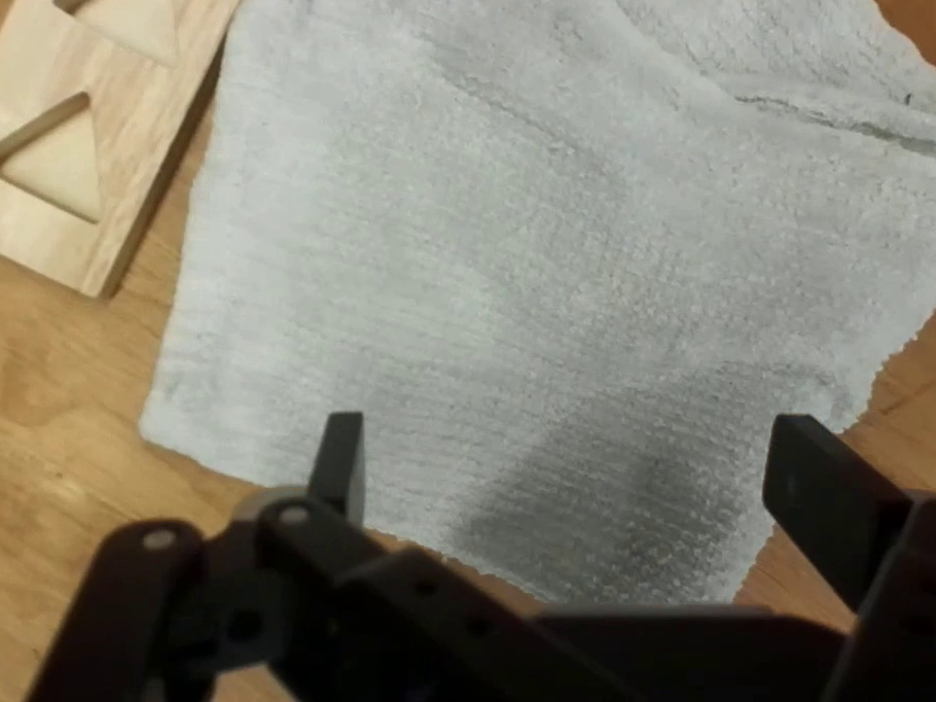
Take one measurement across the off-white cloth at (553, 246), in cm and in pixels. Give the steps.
Actual size: about 22.5 cm
Opposite edges: (204, 165), (916, 331)
Apparent size = sqrt((916 - 204)^2 + (331 - 165)^2) = 731 px
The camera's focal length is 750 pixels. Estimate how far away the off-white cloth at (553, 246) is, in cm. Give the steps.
Depth = focal length * actual size / apparent size = 750 * 22.5 / 731 = 23.1 cm
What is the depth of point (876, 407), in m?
0.26
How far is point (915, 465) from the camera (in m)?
0.26
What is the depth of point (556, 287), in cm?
23.6
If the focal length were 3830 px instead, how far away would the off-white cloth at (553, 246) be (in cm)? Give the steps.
Depth = focal length * actual size / apparent size = 3830 * 22.5 / 731 = 117.9 cm
